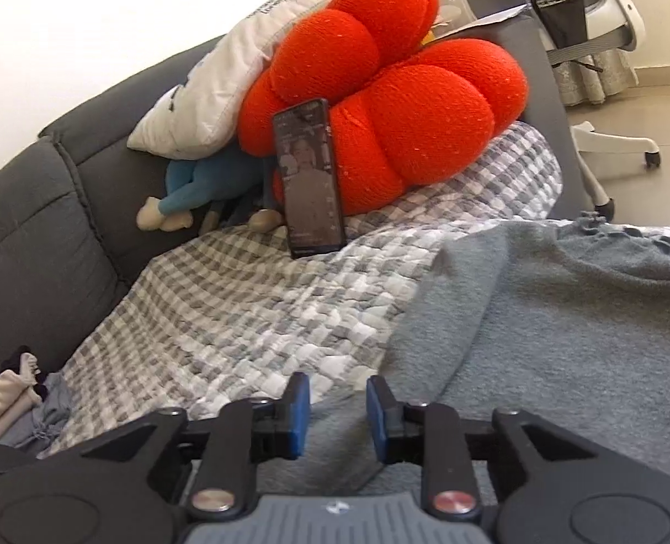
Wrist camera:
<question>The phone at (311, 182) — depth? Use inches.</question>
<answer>It's roughly 15.8 inches from the lens.</answer>
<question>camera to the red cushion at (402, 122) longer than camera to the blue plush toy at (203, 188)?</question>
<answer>nope</answer>
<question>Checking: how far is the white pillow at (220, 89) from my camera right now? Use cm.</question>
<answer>Looks like 47.2 centimeters.</answer>
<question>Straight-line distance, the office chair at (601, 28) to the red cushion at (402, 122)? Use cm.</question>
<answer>Straight line: 66.8 centimeters.</answer>
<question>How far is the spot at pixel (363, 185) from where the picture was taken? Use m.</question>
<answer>The camera is 0.394 meters from the spot at pixel (363, 185).</answer>
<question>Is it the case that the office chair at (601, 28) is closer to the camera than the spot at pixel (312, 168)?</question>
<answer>nope</answer>
